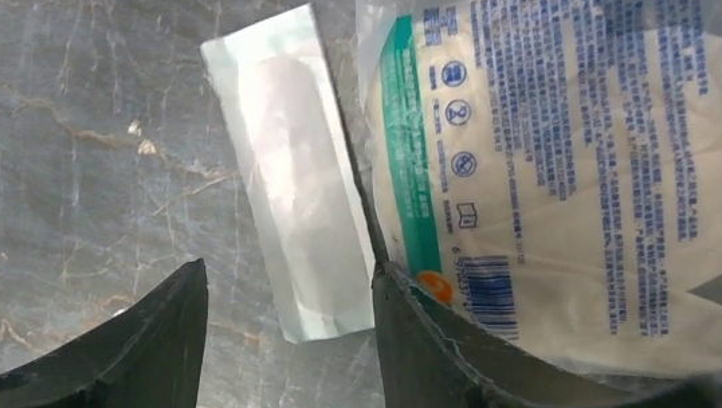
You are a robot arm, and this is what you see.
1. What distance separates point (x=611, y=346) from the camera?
Roughly 13.0cm from the viewpoint.
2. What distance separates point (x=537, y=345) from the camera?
Roughly 13.4cm from the viewpoint.
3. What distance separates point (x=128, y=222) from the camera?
Roughly 18.3cm from the viewpoint.
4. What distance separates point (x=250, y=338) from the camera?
Roughly 17.6cm from the viewpoint.
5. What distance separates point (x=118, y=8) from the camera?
Roughly 16.8cm from the viewpoint.
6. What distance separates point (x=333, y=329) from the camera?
Roughly 16.7cm from the viewpoint.
